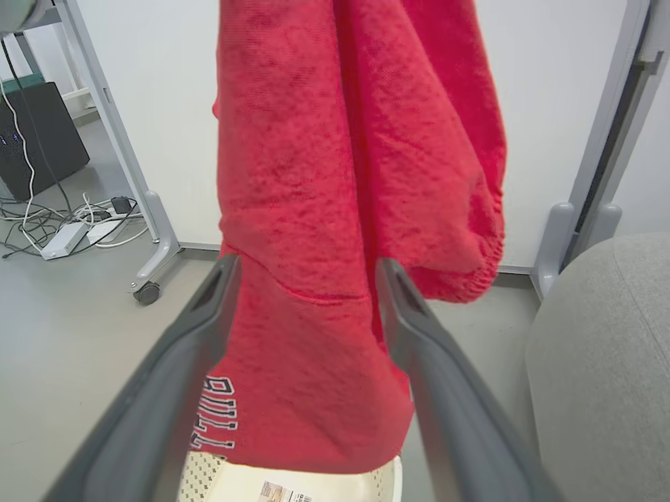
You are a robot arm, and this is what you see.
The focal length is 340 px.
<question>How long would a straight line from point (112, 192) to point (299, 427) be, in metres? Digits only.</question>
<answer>1.704</answer>
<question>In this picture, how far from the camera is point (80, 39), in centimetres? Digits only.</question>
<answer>66.6</answer>
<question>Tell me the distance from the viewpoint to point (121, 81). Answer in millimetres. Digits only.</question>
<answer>711</answer>
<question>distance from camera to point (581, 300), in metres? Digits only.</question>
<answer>0.405</answer>
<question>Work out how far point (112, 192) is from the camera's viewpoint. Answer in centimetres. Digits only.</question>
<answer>148.9</answer>
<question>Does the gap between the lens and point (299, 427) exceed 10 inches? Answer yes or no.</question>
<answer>No</answer>
